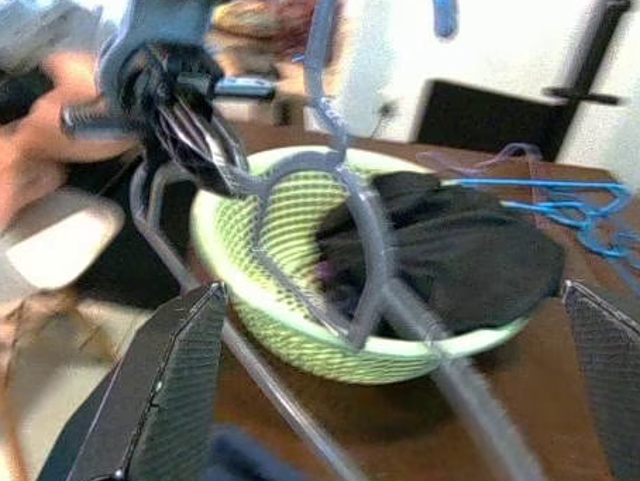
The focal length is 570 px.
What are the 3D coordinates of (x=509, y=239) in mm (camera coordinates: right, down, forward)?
(182, -2, 523)

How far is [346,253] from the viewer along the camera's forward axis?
52.7cm

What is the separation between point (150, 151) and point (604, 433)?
288 millimetres

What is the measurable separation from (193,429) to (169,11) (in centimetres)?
26.8

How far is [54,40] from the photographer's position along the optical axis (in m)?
0.34

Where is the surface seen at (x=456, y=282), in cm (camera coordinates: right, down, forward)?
(11.5, 3.5, 46.5)

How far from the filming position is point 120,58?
310 millimetres

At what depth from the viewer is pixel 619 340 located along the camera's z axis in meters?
0.09

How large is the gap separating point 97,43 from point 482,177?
2.072ft

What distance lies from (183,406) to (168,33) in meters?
0.27

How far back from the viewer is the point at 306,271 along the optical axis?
0.59 m

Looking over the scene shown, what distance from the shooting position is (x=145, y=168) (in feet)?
1.11

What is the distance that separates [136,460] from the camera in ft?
0.23

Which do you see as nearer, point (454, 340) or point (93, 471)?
point (93, 471)

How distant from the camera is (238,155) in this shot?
288 millimetres

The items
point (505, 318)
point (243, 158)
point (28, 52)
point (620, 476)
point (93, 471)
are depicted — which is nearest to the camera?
point (93, 471)

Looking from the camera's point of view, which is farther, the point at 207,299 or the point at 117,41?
the point at 117,41

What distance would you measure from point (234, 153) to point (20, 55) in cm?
16.9

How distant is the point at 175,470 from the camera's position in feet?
0.26

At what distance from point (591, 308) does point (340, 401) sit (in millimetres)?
389

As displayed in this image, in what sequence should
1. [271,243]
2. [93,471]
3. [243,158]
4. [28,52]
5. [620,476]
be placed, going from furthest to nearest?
[271,243], [28,52], [243,158], [620,476], [93,471]

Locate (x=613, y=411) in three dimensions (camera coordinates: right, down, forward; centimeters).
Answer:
(4.9, 2.8, 8.9)

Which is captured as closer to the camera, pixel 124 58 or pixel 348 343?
pixel 124 58
